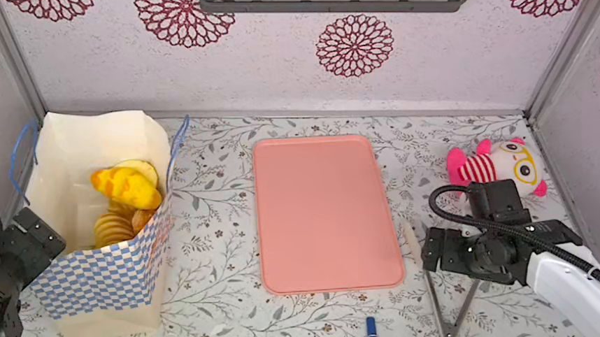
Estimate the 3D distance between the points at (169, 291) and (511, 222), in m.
0.587
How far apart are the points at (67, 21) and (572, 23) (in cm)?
105.5
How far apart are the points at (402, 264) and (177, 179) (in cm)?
49.8
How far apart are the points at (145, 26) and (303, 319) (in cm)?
67.5
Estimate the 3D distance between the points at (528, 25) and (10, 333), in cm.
111.0
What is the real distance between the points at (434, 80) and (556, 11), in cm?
28.1
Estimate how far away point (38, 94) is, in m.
1.219
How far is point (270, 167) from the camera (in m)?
1.146
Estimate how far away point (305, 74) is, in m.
1.206
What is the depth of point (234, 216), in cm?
106.2
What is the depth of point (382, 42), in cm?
114.6
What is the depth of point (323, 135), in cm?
120.6
